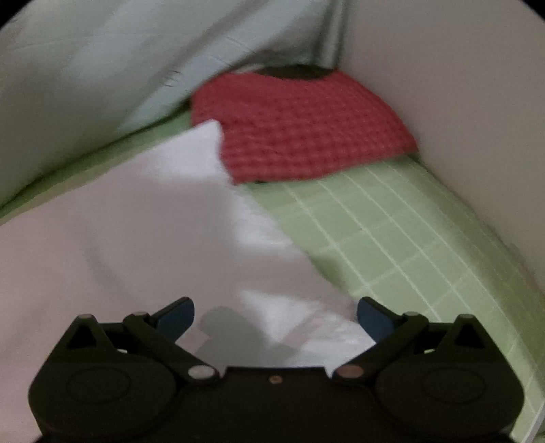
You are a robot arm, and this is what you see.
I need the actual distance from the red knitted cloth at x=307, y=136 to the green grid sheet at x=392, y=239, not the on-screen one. 0.149 m
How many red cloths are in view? One
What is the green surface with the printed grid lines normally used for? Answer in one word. Cutting
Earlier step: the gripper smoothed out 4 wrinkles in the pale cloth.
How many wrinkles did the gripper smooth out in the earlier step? 4 wrinkles
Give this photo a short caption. Gripper above fabric on a work surface
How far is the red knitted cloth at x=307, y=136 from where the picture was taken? 0.276 m
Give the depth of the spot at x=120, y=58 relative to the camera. 0.227 m
